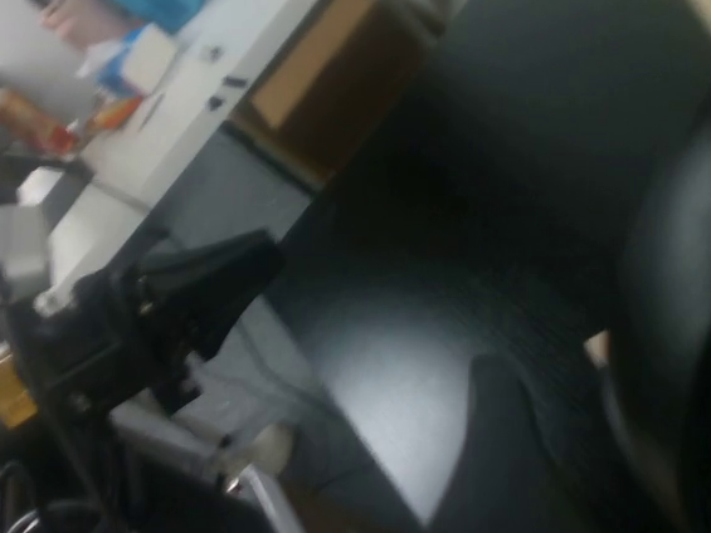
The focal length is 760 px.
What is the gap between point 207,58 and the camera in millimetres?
1035

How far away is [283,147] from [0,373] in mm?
1094

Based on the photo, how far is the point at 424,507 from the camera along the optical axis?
45.6cm

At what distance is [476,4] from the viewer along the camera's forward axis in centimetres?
76.4

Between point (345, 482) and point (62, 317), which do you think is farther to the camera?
point (345, 482)

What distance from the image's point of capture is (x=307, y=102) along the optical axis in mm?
1405

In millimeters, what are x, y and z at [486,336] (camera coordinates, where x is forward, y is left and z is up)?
(498, -86, -46)

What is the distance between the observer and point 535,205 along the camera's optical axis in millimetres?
537

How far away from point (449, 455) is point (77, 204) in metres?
0.805

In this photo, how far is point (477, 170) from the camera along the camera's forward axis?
1.991ft

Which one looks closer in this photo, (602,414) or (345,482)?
(602,414)

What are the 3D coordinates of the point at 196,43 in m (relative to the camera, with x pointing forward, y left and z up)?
(1.103, 0.229, 0.323)

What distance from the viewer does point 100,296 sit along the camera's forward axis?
388 mm

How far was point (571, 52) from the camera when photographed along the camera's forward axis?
23.92 inches

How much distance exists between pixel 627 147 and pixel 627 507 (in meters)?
0.244

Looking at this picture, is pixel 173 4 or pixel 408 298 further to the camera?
pixel 173 4

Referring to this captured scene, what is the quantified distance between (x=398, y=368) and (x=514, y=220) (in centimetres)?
13.5

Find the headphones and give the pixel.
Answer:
(688, 282)
